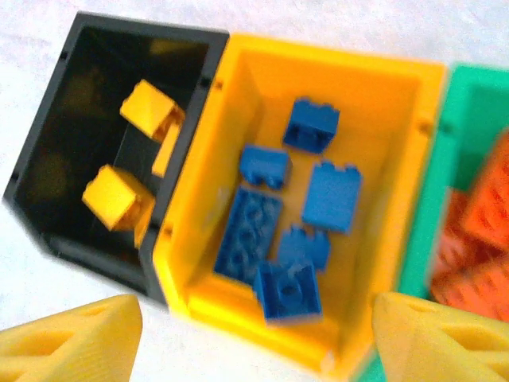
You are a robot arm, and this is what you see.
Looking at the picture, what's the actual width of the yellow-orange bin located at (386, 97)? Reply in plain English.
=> A gripper closing on the yellow-orange bin located at (386, 97) needs an opening of about 12.0 cm.
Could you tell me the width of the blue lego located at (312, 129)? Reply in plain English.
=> The estimated width of the blue lego located at (312, 129) is 3.2 cm.
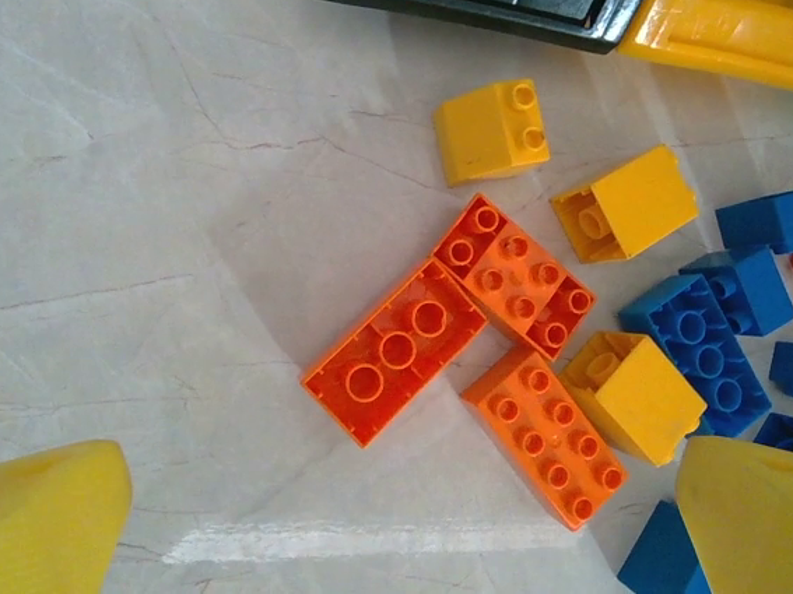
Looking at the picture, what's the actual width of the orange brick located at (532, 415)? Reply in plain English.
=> A gripper closing on the orange brick located at (532, 415) needs an opening of about 3.3 cm.
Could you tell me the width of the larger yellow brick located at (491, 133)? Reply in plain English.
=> The estimated width of the larger yellow brick located at (491, 133) is 4.0 cm.
